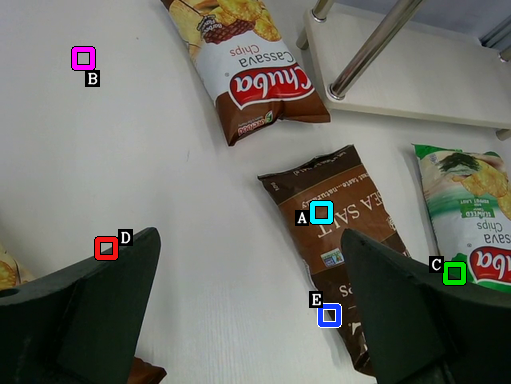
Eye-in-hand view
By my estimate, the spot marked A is 15 inches from the camera.
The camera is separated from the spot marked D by 14 inches.
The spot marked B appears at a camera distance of 17 inches.
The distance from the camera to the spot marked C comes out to 18 inches.
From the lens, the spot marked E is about 16 inches away.
